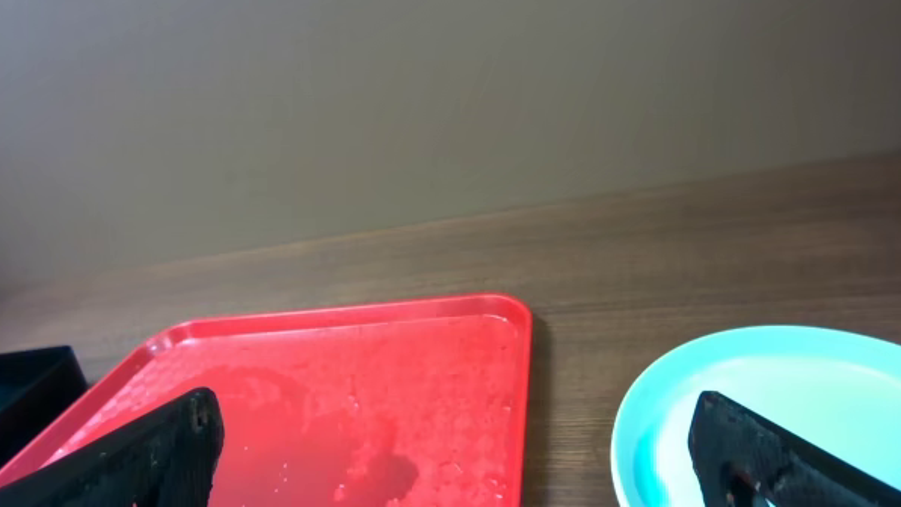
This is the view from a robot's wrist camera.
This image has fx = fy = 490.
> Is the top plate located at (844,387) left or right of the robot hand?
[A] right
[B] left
[A]
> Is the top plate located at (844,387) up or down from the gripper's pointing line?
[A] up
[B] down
[B]
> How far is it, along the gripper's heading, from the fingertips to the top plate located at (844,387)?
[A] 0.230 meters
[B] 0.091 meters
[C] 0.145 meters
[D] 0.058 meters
[C]
